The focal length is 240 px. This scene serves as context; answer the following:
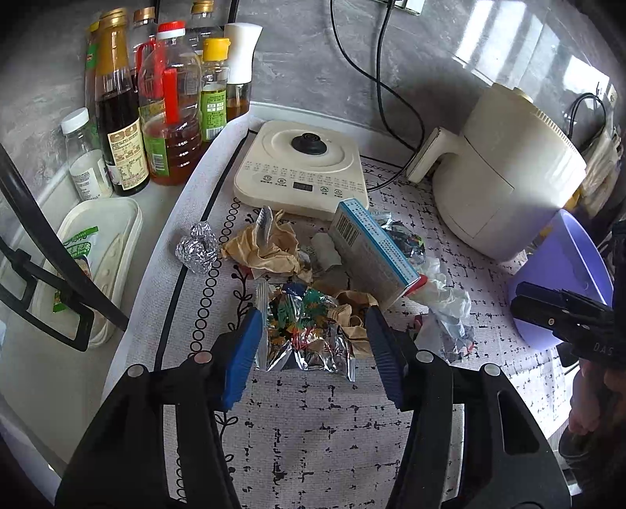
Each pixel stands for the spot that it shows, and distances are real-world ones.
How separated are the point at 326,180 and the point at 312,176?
0.066 ft

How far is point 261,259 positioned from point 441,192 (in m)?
0.323

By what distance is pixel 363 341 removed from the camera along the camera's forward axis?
0.588 feet

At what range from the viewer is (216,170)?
0.984 feet

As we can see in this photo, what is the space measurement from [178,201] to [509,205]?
0.419m

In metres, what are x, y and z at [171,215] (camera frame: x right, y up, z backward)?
(-0.138, 0.034, -0.205)

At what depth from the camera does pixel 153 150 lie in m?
0.230

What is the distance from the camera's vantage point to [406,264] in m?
0.200

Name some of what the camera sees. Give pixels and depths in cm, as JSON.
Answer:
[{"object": "cream air fryer", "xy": [509, 176], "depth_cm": 23.1}, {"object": "blue-and-white carton", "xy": [372, 251], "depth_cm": 20.9}, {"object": "shiny foil snack wrapper", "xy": [309, 337], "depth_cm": 18.2}, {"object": "foil ball", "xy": [198, 247], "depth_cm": 19.2}, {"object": "cream induction plate", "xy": [305, 168], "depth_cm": 31.1}]

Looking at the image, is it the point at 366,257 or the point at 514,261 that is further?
the point at 514,261

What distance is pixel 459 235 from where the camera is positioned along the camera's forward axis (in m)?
0.332

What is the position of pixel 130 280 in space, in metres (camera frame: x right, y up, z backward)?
(-0.183, -0.029, -0.191)

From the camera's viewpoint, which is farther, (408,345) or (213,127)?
(213,127)

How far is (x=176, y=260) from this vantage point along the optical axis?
213 millimetres

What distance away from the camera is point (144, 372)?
0.198 feet

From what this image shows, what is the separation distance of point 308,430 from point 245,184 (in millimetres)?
259

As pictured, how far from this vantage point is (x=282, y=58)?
0.309m

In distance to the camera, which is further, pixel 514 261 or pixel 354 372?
pixel 514 261
